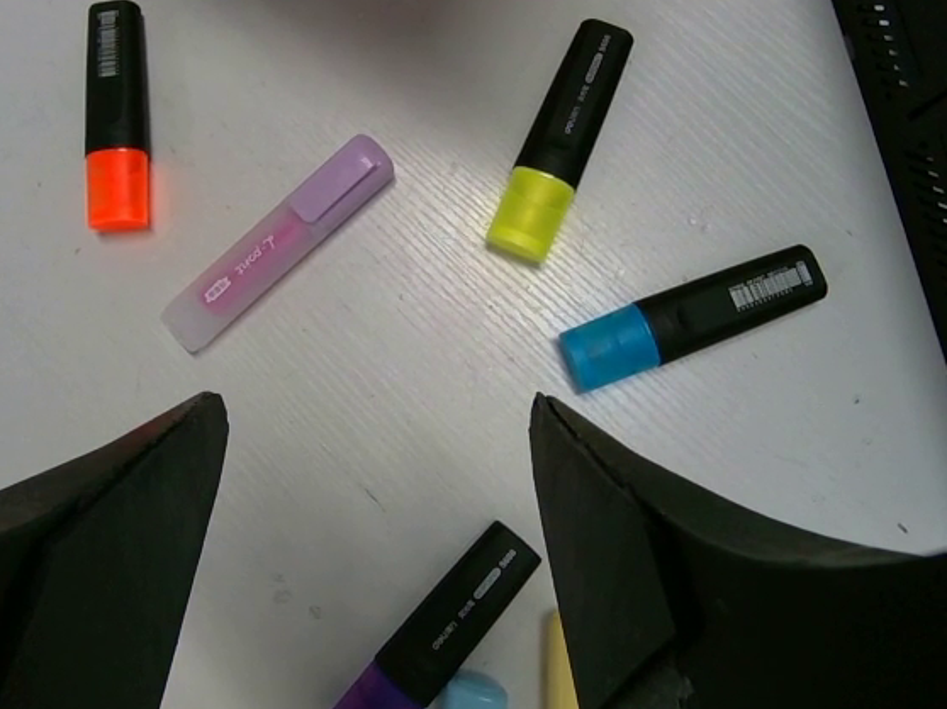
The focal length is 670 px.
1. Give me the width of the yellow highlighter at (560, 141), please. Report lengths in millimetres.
26
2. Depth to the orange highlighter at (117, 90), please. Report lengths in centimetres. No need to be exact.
29
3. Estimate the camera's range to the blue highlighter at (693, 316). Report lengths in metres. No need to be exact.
0.26
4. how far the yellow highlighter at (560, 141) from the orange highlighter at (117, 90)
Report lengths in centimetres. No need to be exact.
19
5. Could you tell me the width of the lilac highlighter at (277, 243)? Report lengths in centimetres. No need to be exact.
2
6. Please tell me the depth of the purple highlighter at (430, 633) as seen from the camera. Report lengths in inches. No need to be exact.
10
